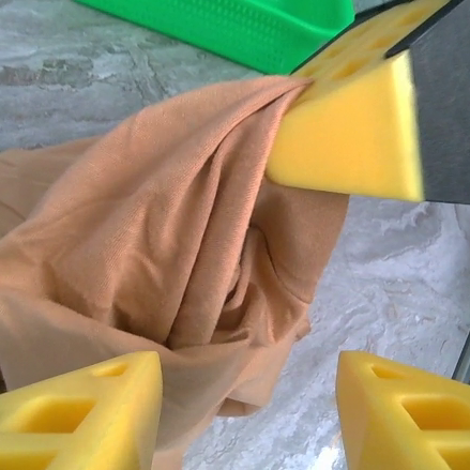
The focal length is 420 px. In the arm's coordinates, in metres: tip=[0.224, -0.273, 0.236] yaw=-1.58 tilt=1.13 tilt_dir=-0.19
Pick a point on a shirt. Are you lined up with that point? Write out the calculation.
Shirt: pixel (131, 239)
Where the gripper would land if lowered straight down: (214, 402)
Gap right in the picture: about -0.030 m
Gap up in the picture: about 0.032 m
Picture right, in the arm's axes = (cos(yaw), sin(yaw)) = (cos(-1.58), sin(-1.58)) = (-0.009, -1.000)
Picture up, in the arm's axes = (-sin(yaw), cos(yaw)) = (1.000, -0.009)
Move = gap right * picture right + gap up * picture up = -0.030 * (-0.009, -1.000) + 0.032 * (1.000, -0.009) = (0.032, 0.030) m
New position = tip + move = (0.224, -0.273) + (0.032, 0.030) = (0.256, -0.243) m
Distance to move = sqrt(0.032^2 + 0.030^2) = 0.044 m
Lined up (within 0.02 m)? 0.044 >= 0.02, so no
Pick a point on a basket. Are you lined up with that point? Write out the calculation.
Basket: pixel (216, 2)
Where the gripper would land if lowered straight down: (214, 402)
Gap right in the picture: about 0.011 m
Gap up in the picture: about 0.428 m
Picture right, in the arm's axes = (cos(yaw), sin(yaw)) = (cos(-1.58), sin(-1.58)) = (-0.009, -1.000)
Picture up, in the arm's axes = (-sin(yaw), cos(yaw)) = (1.000, -0.009)
Move = gap right * picture right + gap up * picture up = 0.011 * (-0.009, -1.000) + 0.428 * (1.000, -0.009) = (0.428, -0.015) m
New position = tip + move = (0.224, -0.273) + (0.428, -0.015) = (0.652, -0.288) m
Distance to move = sqrt(0.428^2 + (-0.015)^2) = 0.428 m
Lined up (within 0.02 m)? 0.428 >= 0.02, so no
